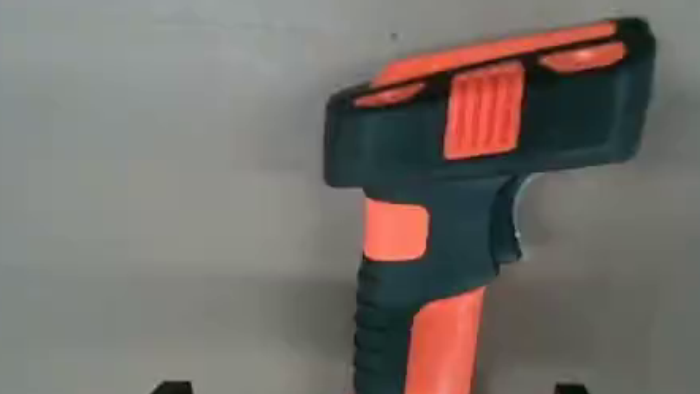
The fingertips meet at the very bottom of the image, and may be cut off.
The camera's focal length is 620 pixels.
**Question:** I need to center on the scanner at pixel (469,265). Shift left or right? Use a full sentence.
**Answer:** With respect to the fingers, the scanner at pixel (469,265) is located on the right.

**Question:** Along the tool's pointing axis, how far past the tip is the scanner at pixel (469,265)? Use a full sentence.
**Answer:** Counting only the direction the gripper points, the scanner at pixel (469,265) is ahead of the jaw tips by 5.2 centimeters.

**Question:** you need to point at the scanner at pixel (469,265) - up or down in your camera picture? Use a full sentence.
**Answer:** The gripper, to aim squarely at the scanner at pixel (469,265), must move in the image up.

